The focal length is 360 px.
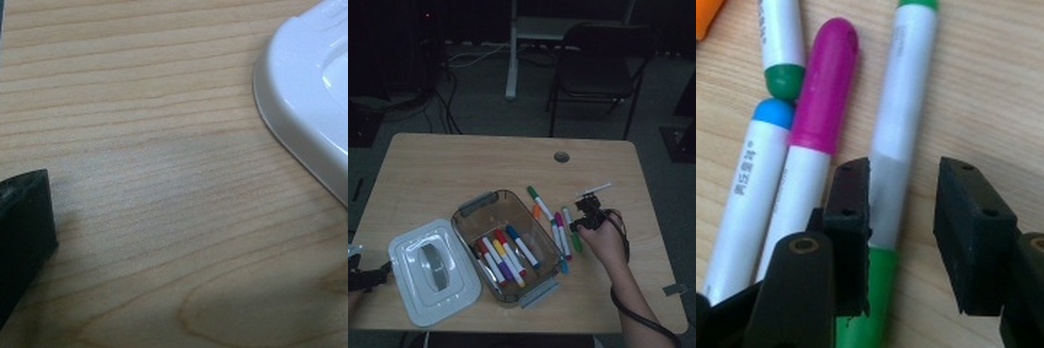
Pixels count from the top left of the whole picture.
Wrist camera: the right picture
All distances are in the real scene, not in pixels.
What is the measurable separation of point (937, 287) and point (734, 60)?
11.4 cm

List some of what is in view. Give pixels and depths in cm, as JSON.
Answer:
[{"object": "magenta-capped marker", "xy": [821, 99], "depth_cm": 11.8}]

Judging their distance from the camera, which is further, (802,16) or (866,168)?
(802,16)

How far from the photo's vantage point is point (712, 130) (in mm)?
138

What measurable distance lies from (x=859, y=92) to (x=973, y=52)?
0.143ft

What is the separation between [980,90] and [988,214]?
0.069m

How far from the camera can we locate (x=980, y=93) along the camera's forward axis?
0.128 metres

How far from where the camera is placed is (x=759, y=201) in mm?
119

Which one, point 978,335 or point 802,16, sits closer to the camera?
point 978,335

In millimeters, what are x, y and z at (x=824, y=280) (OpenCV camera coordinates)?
(-8, 18, 62)

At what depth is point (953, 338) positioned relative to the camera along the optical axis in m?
0.119

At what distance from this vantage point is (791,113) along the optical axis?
12.4cm

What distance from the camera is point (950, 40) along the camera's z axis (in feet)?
0.431

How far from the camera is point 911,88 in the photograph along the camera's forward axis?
4.63 inches

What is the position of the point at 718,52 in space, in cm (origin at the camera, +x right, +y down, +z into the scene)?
(-6.0, -4.8, 14.2)

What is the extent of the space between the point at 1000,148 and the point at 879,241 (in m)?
0.053

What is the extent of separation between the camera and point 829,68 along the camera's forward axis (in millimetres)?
119
